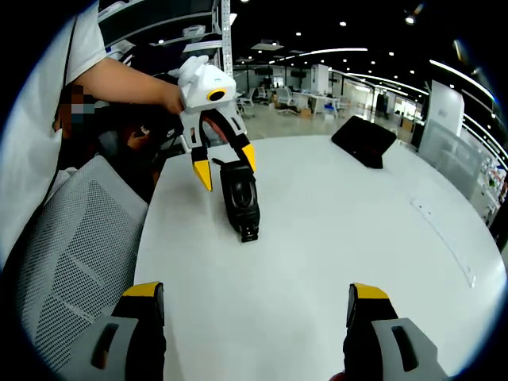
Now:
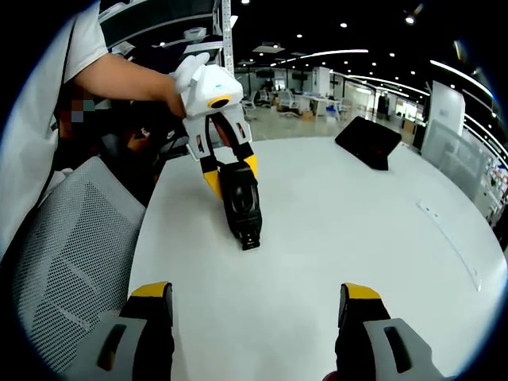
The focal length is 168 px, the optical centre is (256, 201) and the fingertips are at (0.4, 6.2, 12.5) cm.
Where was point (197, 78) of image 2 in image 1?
[198, 73]
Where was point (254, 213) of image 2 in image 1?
[252, 207]
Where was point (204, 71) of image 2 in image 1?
[204, 68]
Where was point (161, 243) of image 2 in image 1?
[163, 237]
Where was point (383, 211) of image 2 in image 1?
[377, 208]
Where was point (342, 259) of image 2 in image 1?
[338, 256]
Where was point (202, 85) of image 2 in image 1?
[202, 78]
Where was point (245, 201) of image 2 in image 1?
[244, 196]
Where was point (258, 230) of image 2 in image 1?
[256, 223]
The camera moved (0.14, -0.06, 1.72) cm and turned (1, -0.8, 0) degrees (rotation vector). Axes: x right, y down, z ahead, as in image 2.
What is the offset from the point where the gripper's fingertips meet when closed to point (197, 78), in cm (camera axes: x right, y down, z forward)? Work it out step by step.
In image 1: (198, 73)
Lens distortion: too large to triangulate
Estimated depth ≈ 15.3 cm
Right of the camera ≈ -7.1 cm
Down from the camera ≈ -14.7 cm
Offset = (right, down, depth) - fingertips = (-7.1, -14.7, 15.3) - (0.4, 6.2, 12.5) = (-7.5, -20.9, 2.8) cm
Between the fingers? no
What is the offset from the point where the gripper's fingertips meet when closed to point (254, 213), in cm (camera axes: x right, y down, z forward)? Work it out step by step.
In image 1: (252, 207)
Lens distortion: small
With the camera's turn undone = (252, 207) rotated by (-1, 0.8, 0) degrees = (254, 210)
Shift in y = 210 - 213 = -3 px, too small to triangulate
Estimated depth ≈ 21.7 cm
Right of the camera = (x - centre x) × depth / focal length = (254 - 256) × 21.7 / 168 = -0.3 cm
Down from the camera = (y - centre y) × depth / focal length = (213 - 201) × 21.7 / 168 = 1.5 cm
Offset = (right, down, depth) - fingertips = (-0.3, 1.5, 21.7) - (0.4, 6.2, 12.5) = (-0.7, -4.7, 9.2) cm
Between the fingers? no
